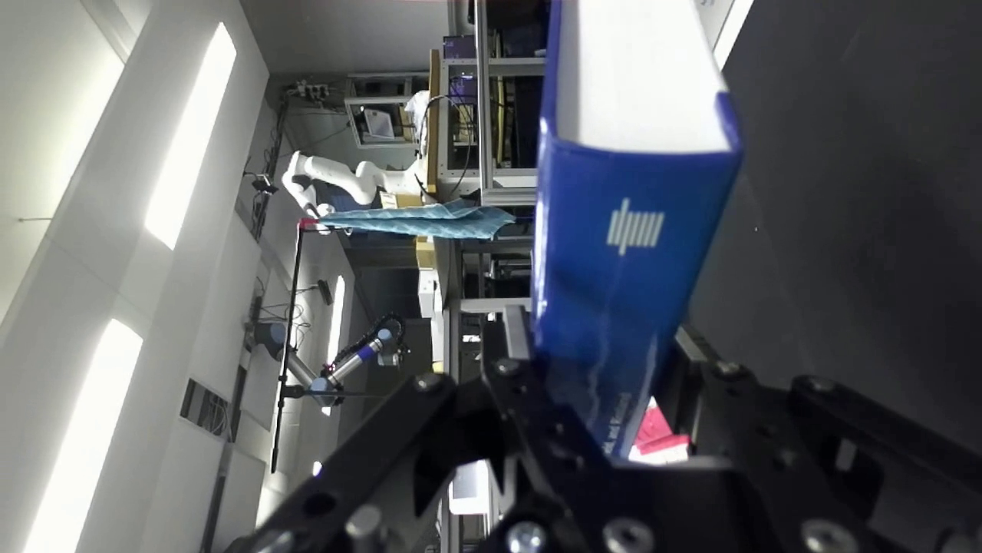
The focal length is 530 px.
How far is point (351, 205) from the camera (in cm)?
283.0
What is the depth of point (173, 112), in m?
2.662
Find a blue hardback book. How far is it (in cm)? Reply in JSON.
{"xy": [639, 140], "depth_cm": 9.3}
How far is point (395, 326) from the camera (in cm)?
383.9
